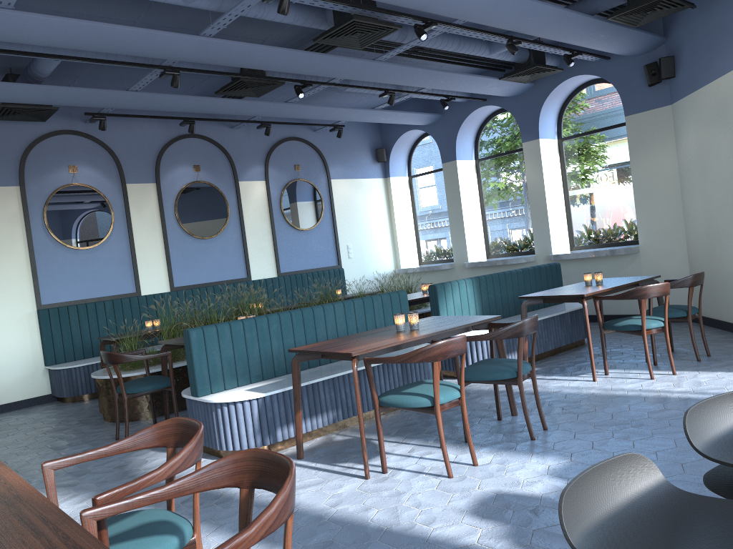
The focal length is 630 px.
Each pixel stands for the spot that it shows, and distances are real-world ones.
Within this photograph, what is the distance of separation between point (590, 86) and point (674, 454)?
22.1 feet

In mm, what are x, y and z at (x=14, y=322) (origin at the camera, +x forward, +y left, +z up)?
(7629, 4228, -581)

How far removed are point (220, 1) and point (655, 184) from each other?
5644 millimetres

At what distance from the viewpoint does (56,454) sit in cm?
526

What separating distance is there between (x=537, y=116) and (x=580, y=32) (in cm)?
244

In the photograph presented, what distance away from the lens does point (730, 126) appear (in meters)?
6.41

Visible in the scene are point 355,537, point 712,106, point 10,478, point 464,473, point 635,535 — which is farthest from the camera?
point 712,106

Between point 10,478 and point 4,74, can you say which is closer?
point 10,478

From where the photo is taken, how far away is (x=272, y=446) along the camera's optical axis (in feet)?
14.8

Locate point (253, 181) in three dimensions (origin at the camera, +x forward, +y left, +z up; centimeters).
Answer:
(987, 176, 144)

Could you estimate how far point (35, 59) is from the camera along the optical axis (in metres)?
6.38

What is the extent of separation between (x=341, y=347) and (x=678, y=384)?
284cm

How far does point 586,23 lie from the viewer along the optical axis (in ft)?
21.6

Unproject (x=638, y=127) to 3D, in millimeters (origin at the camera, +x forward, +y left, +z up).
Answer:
(8069, -3462, 1870)

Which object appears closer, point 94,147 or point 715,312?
point 715,312

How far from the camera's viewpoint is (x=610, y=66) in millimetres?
8255

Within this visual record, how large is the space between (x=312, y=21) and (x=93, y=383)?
490cm

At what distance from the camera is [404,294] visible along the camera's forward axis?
5951mm

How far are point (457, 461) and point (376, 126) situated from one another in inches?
340

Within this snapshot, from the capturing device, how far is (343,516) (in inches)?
129

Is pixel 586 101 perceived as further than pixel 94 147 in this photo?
Yes

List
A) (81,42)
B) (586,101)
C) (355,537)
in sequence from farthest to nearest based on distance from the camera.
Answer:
(586,101) > (81,42) > (355,537)

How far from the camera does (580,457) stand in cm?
368
